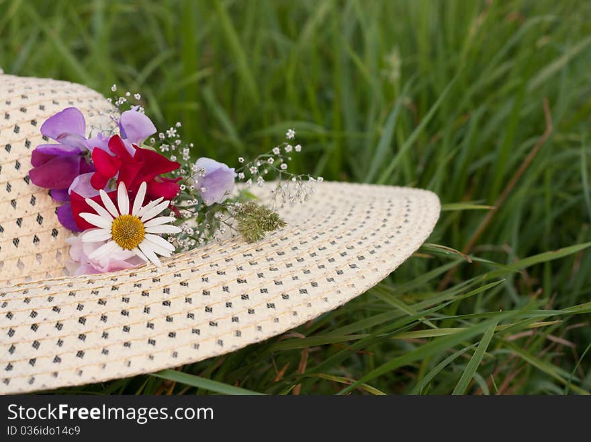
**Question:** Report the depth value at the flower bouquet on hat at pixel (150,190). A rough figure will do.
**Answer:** ~45 cm

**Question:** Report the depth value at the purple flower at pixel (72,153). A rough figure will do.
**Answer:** ~45 cm

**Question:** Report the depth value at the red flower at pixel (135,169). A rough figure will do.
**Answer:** ~45 cm

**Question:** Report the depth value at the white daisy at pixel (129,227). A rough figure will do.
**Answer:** ~45 cm

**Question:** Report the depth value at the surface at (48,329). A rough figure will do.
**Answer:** ~40 cm

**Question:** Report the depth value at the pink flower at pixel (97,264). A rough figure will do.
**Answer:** ~45 cm

